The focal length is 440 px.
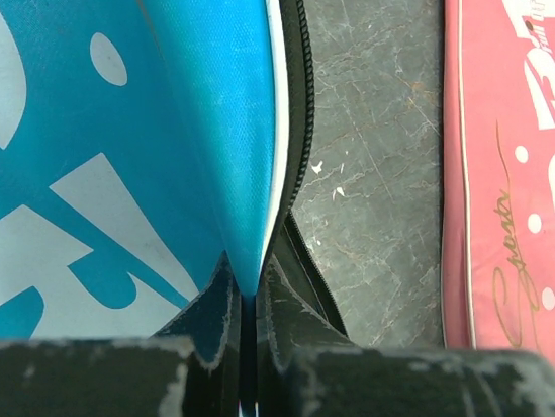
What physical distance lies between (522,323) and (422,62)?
0.236 m

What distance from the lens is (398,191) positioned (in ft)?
1.149

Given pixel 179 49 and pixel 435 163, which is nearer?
pixel 179 49

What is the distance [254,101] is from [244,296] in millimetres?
45

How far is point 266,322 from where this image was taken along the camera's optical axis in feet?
0.282

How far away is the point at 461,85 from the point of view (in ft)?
1.254

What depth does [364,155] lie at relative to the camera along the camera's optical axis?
1.094ft

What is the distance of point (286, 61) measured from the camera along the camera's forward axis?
103 millimetres

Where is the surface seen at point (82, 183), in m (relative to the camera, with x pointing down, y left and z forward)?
(-0.012, 0.095, 0.207)

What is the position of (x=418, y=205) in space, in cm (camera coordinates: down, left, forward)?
(-0.2, -11.4, 36.1)

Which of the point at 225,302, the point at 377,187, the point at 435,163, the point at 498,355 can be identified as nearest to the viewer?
the point at 498,355

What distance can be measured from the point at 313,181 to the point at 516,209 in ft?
0.650

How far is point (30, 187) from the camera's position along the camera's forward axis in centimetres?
19.8

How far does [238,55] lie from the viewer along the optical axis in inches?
3.88

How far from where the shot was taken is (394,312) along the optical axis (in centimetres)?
33.4

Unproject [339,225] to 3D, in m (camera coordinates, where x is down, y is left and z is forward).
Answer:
(0.012, -0.043, 0.312)

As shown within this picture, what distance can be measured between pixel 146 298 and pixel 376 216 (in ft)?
0.611

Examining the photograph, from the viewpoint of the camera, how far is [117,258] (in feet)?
0.700

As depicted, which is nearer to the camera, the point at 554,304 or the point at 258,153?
the point at 258,153

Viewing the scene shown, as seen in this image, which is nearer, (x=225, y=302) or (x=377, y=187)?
(x=225, y=302)

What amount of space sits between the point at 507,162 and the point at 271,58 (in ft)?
1.151

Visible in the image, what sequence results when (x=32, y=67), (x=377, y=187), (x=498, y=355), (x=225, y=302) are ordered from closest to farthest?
(x=498, y=355) < (x=225, y=302) < (x=32, y=67) < (x=377, y=187)
